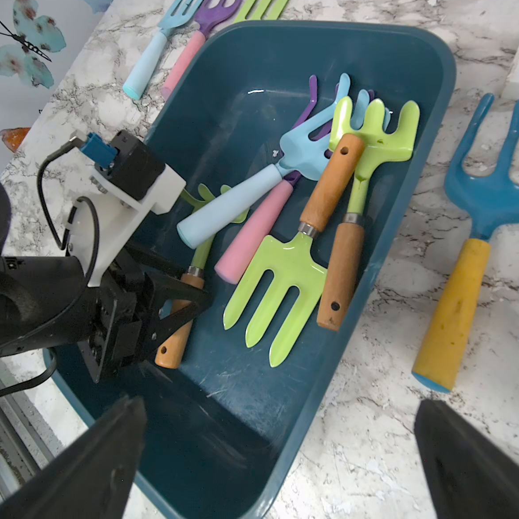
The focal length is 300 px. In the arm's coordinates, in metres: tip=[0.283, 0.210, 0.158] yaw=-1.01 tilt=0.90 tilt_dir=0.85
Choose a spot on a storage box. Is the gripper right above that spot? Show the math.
Storage box: at (438, 103)
Spot straight below the gripper: (318, 405)
Offset right in the image ≈ 0.088 m
Offset up in the image ≈ 0.170 m
Image right, in the arm's axes = (cos(yaw), sin(yaw)) = (cos(-1.01), sin(-1.01)) = (0.532, -0.847)
Image up, in the arm's axes = (-sin(yaw), cos(yaw)) = (0.847, 0.532)
Move = offset right × image right + offset up × image up = 0.088 × (0.532, -0.847) + 0.170 × (0.847, 0.532) = (0.191, 0.016) m
Goal = tip + move = (0.283, 0.210) + (0.191, 0.016) = (0.474, 0.226) m
Length of the move = √(0.191² + 0.016²) = 0.192 m
Lined up (within 0.02 m)? 0.192 ≥ 0.02, so no
